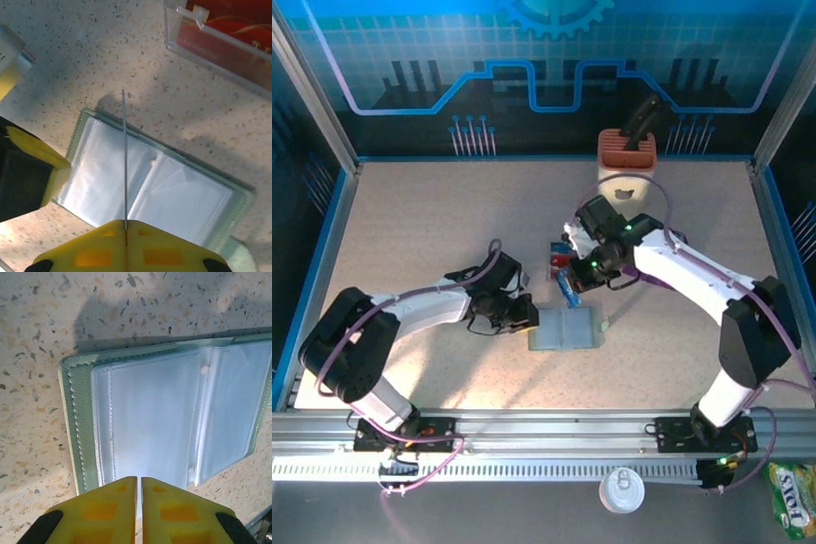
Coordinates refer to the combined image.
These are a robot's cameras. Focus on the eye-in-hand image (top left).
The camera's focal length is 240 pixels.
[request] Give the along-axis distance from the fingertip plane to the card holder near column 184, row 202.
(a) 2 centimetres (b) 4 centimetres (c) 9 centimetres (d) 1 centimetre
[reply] (c) 9 centimetres
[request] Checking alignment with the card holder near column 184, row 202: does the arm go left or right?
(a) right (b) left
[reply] (a) right
